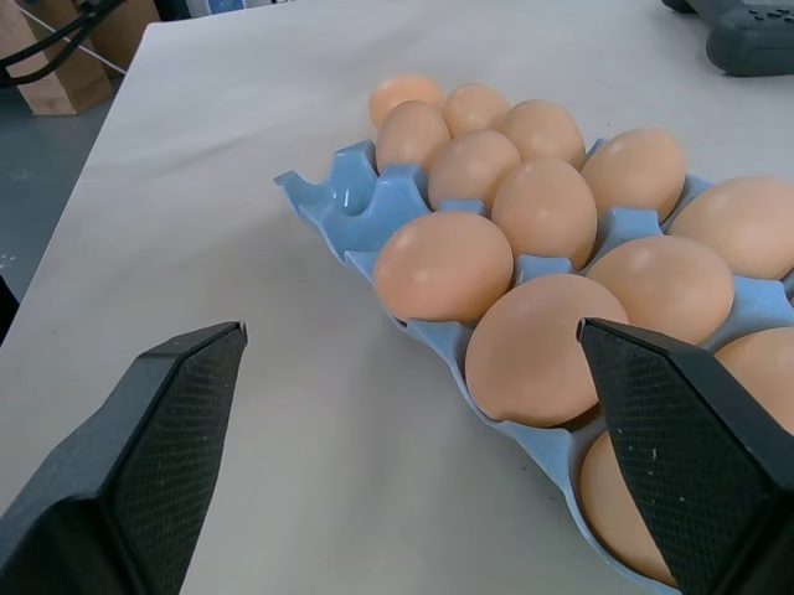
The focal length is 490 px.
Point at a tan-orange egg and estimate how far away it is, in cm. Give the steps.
Position in the image: (444, 267)
Edges: (375, 267), (511, 267)
Span in pixels = 511 - 375 = 136 px
Actual span ≈ 4.4 cm
Distance from the camera = focal length * actual span / span in pixels = 490 * 4.4 / 136 = 15.9 cm
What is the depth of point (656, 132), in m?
0.19
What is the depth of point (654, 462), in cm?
7.6
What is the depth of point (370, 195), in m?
0.23
